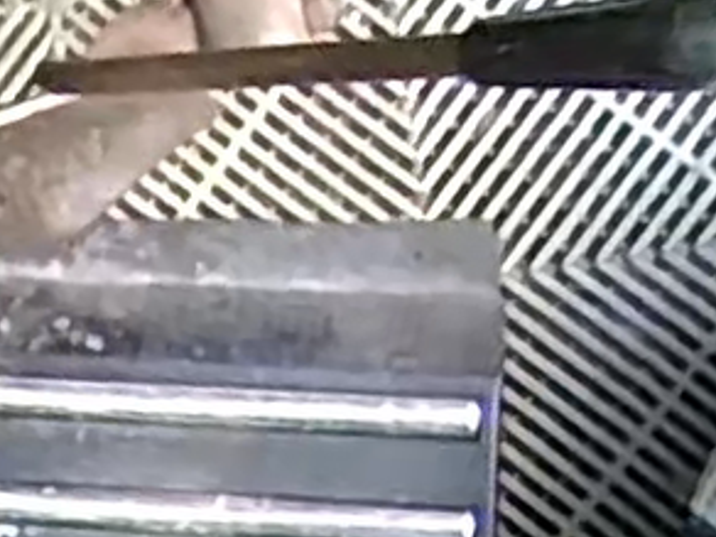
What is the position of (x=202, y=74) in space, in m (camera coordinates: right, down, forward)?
(-0.045, -0.056, 0.484)

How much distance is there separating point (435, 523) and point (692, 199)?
226 mm

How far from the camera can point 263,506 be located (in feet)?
3.023

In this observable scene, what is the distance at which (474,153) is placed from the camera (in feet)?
3.115

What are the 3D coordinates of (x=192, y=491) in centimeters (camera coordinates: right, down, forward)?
(-9.1, 12.2, 92.6)

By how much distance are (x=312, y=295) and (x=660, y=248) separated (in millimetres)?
192

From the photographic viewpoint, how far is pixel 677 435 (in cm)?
92.8

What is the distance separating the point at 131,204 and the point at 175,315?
7.0cm

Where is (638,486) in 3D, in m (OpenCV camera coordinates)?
(0.152, 0.119, 0.939)

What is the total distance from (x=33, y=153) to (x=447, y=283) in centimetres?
29.5

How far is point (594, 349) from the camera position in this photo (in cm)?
93.8

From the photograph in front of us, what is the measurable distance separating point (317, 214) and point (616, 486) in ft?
0.729

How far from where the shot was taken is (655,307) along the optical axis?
93.8 cm

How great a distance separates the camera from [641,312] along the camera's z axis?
3.078 ft

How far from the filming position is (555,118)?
94.0 centimetres

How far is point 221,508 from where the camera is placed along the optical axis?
92.6 centimetres

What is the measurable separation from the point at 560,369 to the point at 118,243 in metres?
0.256

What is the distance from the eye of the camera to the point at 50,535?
0.934m
